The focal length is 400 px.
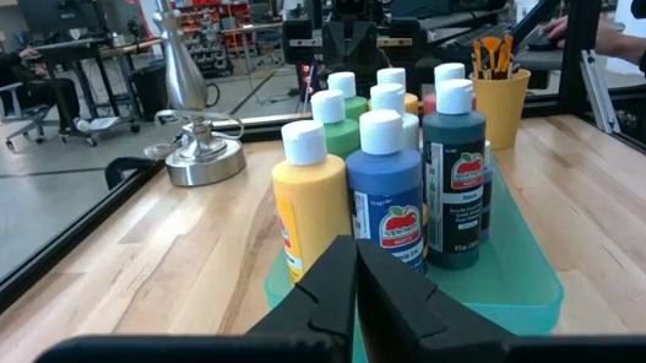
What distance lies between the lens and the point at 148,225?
1.451 feet

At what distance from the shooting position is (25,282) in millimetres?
366

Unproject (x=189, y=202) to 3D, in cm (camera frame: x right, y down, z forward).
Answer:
(-16.0, 2.6, 47.2)

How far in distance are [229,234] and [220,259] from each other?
0.128ft

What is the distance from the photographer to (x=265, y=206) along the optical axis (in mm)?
448

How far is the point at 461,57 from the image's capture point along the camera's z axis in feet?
2.252

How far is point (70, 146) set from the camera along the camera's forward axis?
3006mm

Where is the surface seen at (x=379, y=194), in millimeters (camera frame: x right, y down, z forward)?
(36, 8, 254)

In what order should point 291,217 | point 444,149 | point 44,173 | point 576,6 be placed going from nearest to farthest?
1. point 291,217
2. point 444,149
3. point 576,6
4. point 44,173

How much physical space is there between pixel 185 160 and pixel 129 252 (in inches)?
6.86

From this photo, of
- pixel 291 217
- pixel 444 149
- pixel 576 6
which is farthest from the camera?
pixel 576 6

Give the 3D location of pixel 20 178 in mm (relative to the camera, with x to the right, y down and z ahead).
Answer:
(-2038, -20, 2614)

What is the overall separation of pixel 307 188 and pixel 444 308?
0.600 ft

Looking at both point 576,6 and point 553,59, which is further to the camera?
point 553,59

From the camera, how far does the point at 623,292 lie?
0.986 feet

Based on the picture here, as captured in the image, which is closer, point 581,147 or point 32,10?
point 581,147

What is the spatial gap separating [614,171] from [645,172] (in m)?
0.028

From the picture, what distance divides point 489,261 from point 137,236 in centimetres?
35.3

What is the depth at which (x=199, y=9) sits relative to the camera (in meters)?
4.015

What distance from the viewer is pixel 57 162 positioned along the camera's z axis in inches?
109.78

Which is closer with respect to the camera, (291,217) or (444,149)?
(291,217)

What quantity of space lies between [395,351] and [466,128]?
0.240 metres

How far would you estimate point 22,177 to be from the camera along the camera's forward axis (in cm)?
260.6
